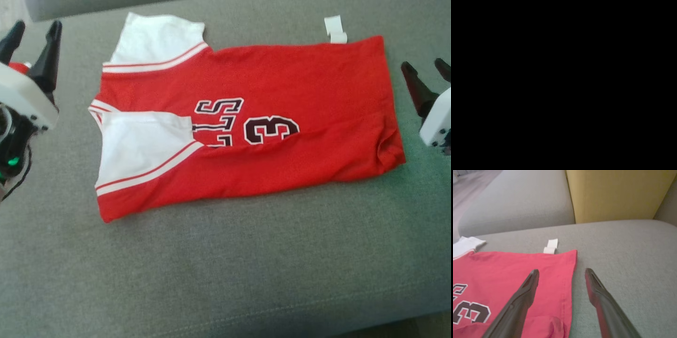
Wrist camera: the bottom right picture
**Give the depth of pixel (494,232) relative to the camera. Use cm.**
50.3 cm

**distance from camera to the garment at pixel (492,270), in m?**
0.242 m

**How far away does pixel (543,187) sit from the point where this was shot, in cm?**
62.4 cm

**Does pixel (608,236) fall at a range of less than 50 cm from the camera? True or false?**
true

